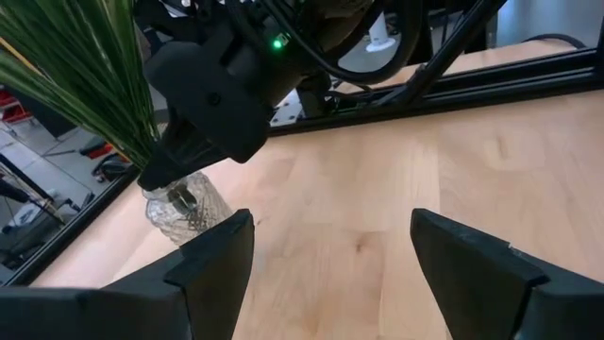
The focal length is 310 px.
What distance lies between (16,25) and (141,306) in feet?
0.675

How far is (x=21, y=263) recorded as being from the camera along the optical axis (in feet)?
7.110

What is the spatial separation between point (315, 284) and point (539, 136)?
11.14 inches

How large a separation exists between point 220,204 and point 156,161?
0.089m

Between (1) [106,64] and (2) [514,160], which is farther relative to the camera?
(2) [514,160]

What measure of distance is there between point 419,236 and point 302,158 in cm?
35.7

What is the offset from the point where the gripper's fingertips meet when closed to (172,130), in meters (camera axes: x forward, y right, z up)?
(0.089, -0.096, 0.047)

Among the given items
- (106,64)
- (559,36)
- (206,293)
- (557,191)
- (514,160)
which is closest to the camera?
(206,293)

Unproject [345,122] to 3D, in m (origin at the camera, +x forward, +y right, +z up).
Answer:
(0.477, 0.065, 0.079)

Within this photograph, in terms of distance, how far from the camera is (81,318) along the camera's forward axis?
0.035 meters

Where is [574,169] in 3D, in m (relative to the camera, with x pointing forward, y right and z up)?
(0.277, 0.248, 0.003)

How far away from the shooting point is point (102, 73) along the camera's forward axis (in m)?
0.193

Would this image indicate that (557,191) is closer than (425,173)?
Yes

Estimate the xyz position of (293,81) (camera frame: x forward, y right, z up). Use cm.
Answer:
(20.7, -0.7, 6.2)

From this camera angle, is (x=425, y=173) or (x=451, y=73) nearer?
(x=425, y=173)

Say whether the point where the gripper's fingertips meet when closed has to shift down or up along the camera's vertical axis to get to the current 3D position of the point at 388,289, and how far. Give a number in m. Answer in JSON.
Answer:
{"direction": "down", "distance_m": 0.076}

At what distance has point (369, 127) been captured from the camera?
0.455 metres

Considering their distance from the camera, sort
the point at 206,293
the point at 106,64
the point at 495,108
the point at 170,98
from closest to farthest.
the point at 206,293, the point at 170,98, the point at 106,64, the point at 495,108

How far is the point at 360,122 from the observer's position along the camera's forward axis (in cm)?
46.8

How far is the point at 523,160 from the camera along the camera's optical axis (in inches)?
12.03

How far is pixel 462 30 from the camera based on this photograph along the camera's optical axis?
34.8 cm

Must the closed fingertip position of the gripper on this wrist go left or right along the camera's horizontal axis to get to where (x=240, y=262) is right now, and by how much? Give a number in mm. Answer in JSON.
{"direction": "left", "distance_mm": 29}

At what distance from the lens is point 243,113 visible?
5.67 inches

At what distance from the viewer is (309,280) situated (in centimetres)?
28.1

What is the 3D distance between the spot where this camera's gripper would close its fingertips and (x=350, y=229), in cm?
21.0

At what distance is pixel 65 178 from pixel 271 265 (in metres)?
3.701

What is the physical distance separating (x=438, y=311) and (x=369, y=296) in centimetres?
5.3
